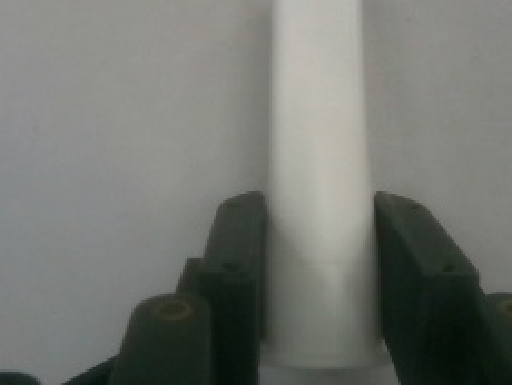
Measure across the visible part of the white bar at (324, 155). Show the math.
True size ≈ 1.6 cm
Edge pixels: (270, 155), (366, 155)
Size in pixels = 366 − 270 = 96 px
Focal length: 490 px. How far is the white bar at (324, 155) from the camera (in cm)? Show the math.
Distance from the camera = focal length × true size / size in pixels = 490 × 1.6 / 96 = 8.2 cm
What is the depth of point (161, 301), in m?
0.064
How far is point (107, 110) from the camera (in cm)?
12.2
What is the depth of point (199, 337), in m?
0.058
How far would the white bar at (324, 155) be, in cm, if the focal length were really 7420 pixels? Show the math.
Distance from the camera = focal length × true size / size in pixels = 7420 × 1.6 / 96 = 123.7 cm
